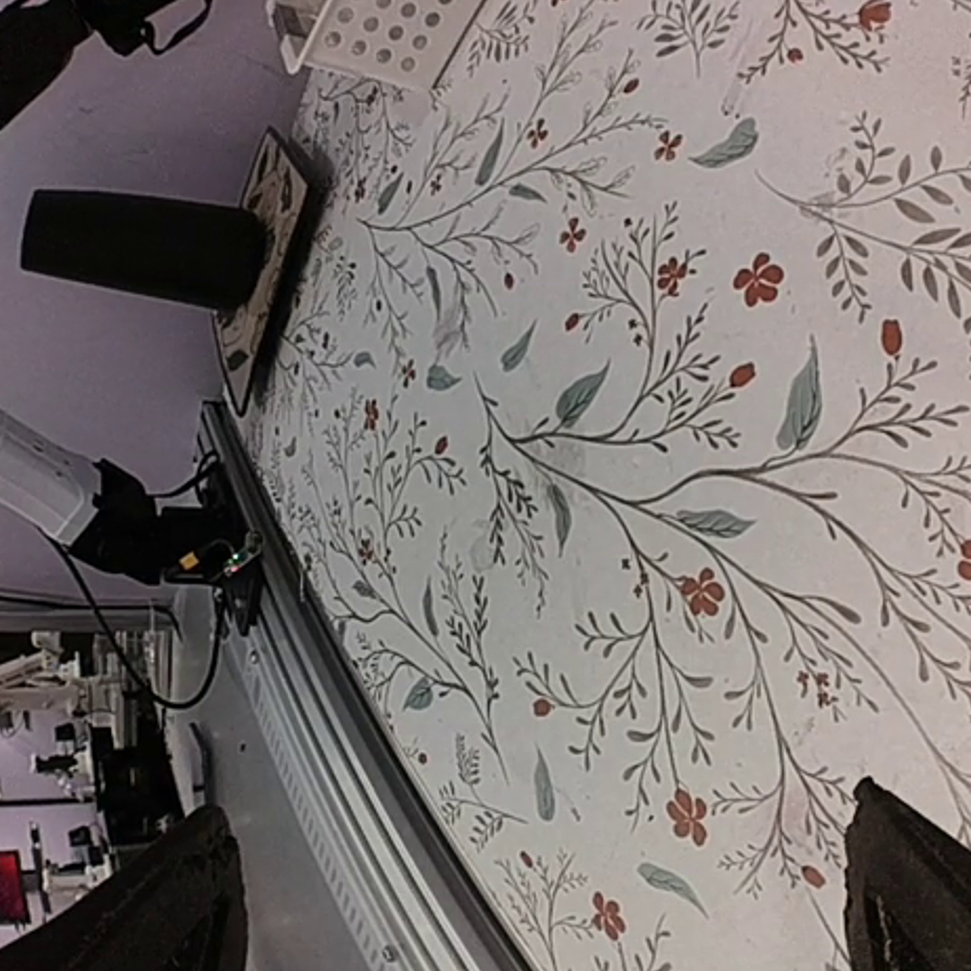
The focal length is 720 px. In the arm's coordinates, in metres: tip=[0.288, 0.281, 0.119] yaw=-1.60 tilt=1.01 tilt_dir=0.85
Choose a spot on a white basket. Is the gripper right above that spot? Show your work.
White basket: pixel (394, 34)
Going straight down, the gripper lands at: (883, 715)
Gap right in the picture ≈ -0.209 m
Gap up in the picture ≈ 0.340 m
Picture right, in the arm's axes = (cos(yaw), sin(yaw)) = (cos(-1.60), sin(-1.60)) = (-0.029, -1.000)
Picture up, in the arm's axes = (-sin(yaw), cos(yaw)) = (1.000, -0.029)
Move = gap right × picture right + gap up × picture up = -0.209 × (-0.029, -1.000) + 0.340 × (1.000, -0.029) = (0.346, 0.199) m
Goal = tip + move = (0.288, 0.281) + (0.346, 0.199) = (0.634, 0.480) m
Length of the move = √(0.346² + 0.199²) = 0.399 m
Lined up (within 0.02 m)? 0.399 ≥ 0.02, so no
